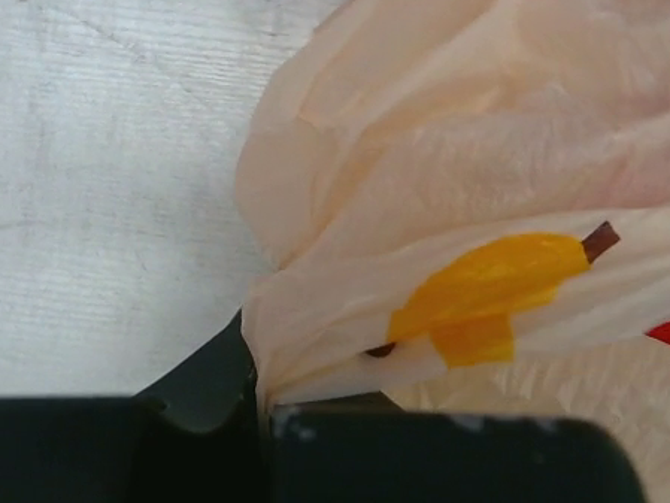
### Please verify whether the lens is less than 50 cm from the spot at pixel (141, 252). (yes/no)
Yes.

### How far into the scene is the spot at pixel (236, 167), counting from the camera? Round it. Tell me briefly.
It's about 23 cm away.

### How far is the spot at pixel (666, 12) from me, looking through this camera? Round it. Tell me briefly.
21 cm, roughly.

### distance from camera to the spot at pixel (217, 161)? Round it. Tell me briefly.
Estimated at 25 cm.

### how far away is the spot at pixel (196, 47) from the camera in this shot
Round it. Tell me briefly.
That's 24 cm.

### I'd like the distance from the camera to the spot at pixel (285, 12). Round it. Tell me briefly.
It's 25 cm away.

